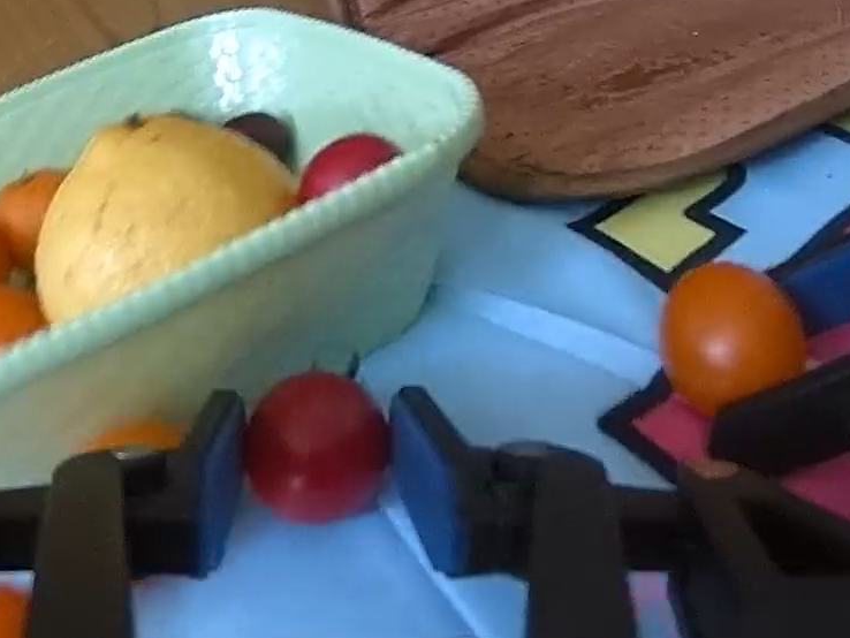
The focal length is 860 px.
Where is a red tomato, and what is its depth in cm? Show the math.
Location: (316, 447)
Edge pixels: (316, 371), (316, 523)
Apparent span = 523 − 371 = 152 px
Real span ≈ 2.7 cm
Distance from the camera = focal length × real span / apparent span = 860 × 2.7 / 152 = 15.3 cm
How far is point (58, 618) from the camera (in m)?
0.066
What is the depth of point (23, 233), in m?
0.247
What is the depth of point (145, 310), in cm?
14.9
